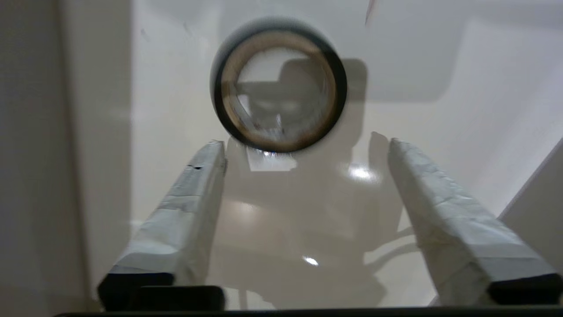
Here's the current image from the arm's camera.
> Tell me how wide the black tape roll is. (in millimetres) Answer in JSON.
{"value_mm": 68}
